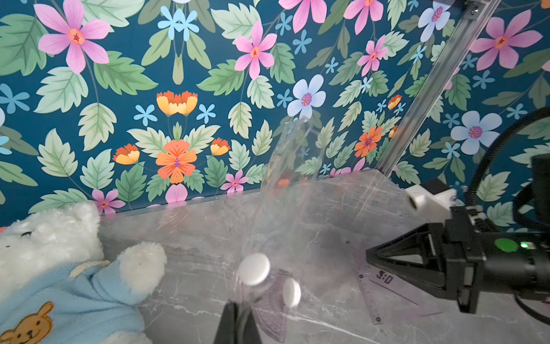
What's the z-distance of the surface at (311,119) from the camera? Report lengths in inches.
20.9
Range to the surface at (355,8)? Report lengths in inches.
17.1
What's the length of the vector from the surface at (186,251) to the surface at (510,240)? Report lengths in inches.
15.0
